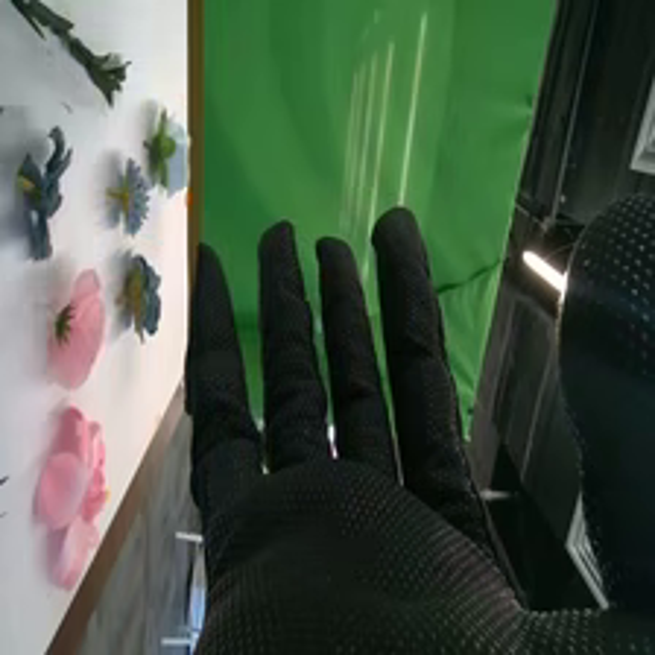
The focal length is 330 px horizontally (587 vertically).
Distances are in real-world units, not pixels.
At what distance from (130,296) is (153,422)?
0.117 metres

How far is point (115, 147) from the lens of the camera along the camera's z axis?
0.282 meters

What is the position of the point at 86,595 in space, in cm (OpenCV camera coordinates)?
(-21.2, 13.2, 28.5)

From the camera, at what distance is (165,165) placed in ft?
1.099

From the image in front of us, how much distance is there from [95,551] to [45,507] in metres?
0.085

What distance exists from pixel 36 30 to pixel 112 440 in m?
0.199

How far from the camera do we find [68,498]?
0.228m

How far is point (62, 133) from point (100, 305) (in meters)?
0.069

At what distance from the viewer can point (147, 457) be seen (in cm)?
39.0

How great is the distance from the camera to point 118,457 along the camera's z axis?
0.324 m

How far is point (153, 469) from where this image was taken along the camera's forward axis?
0.408m

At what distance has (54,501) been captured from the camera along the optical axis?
223 mm

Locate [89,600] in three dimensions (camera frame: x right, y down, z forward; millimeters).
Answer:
(-214, 137, 290)

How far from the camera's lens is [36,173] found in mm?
200
